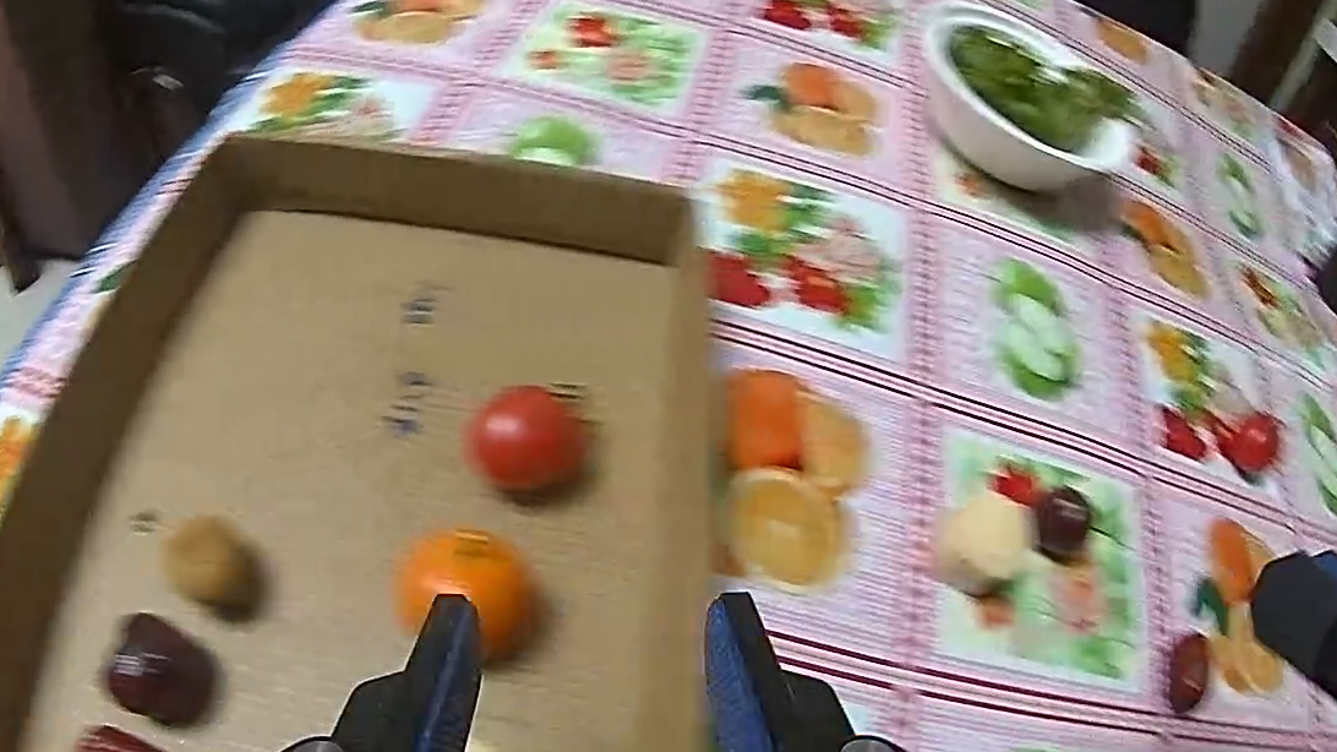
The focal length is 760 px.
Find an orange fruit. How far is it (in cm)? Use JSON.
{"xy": [475, 565], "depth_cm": 19.5}
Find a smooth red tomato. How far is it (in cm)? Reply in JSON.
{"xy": [529, 442], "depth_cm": 22.5}
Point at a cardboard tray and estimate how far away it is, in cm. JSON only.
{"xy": [292, 360], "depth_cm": 26.1}
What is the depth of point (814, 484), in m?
0.261
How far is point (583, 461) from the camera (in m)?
0.252
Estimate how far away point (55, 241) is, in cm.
122.3
